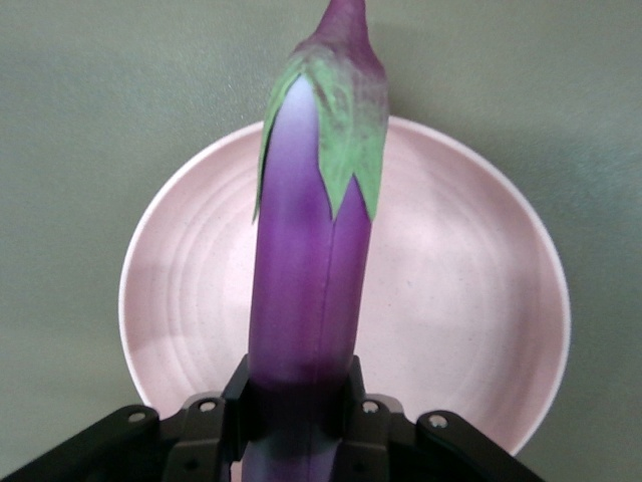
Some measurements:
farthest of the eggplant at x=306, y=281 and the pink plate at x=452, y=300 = pink plate
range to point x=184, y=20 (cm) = 16.8
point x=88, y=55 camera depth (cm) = 17.6
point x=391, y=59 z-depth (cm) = 16.5
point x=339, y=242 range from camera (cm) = 10.4
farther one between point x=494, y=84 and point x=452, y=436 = point x=494, y=84
